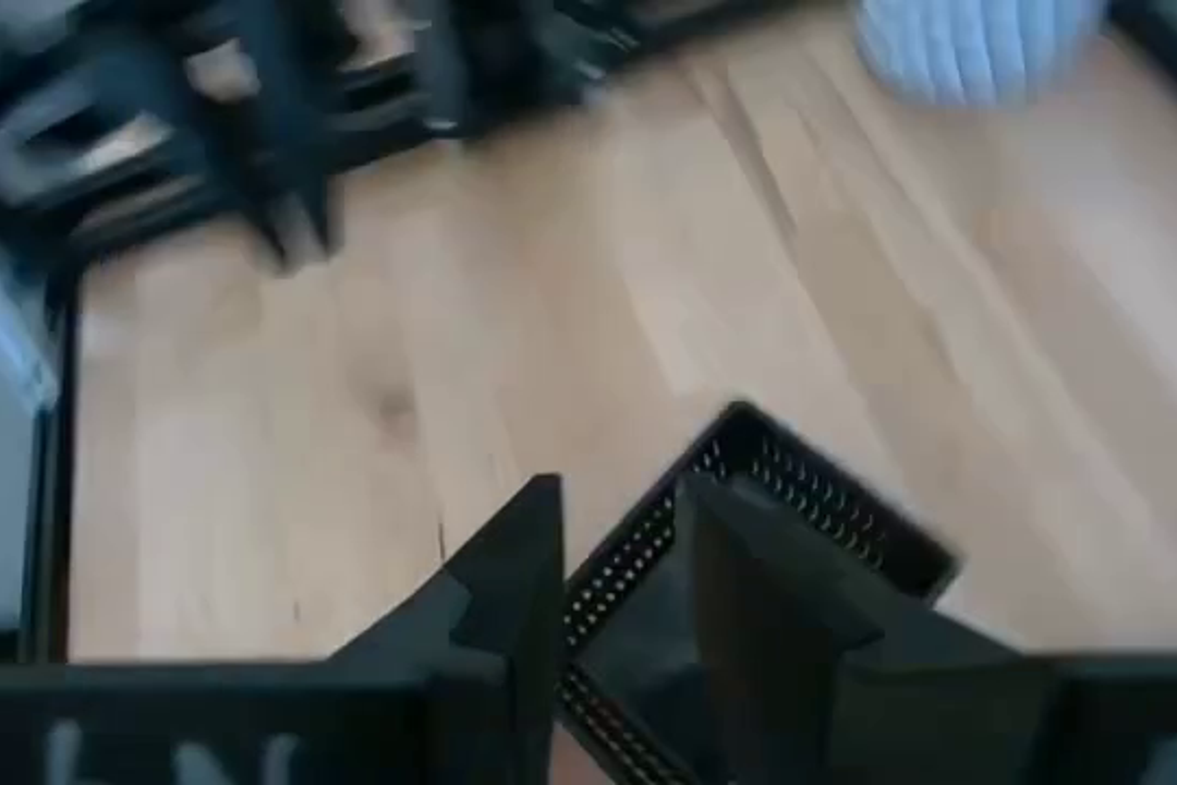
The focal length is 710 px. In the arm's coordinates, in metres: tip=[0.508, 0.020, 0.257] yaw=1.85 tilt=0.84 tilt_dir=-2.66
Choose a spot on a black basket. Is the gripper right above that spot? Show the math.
Black basket: at (668, 753)
Where the gripper would land: (688, 667)
Error right in the image ≈ -0.009 m
Error up in the image ≈ -0.036 m
Image right, in the arm's axes = (cos(yaw), sin(yaw)) = (cos(1.85), sin(1.85)) = (-0.276, 0.961)
Image up, in the arm's axes = (-sin(yaw), cos(yaw)) = (-0.961, -0.276)
Move = error right × image right + error up × image up = -0.009 × (-0.276, 0.961) + (-0.036) × (-0.961, -0.276) = (0.037, 0.001) m
Goal = tip + move = (0.508, 0.020) + (0.037, 0.001) = (0.545, 0.021) m
Length of the move = √(0.037² + 0.001²) = 0.037 m
Lined up (within 0.02 m)? 0.037 ≥ 0.02, so no
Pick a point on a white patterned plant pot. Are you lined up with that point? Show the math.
White patterned plant pot: at (973, 53)
Where the gripper would land: (688, 667)
Error right in the image ≈ 0.188 m
Error up in the image ≈ 0.316 m
Image right, in the arm's axes = (cos(yaw), sin(yaw)) = (cos(1.85), sin(1.85)) = (-0.276, 0.961)
Image up, in the arm's axes = (-sin(yaw), cos(yaw)) = (-0.961, -0.276)
Move = error right × image right + error up × image up = 0.188 × (-0.276, 0.961) + 0.316 × (-0.961, -0.276) = (-0.356, 0.093) m
Goal = tip + move = (0.508, 0.020) + (-0.356, 0.093) = (0.152, 0.113) m
Length of the move = √((-0.356)² + 0.093²) = 0.368 m
Lined up (within 0.02 m)? 0.368 ≥ 0.02, so no
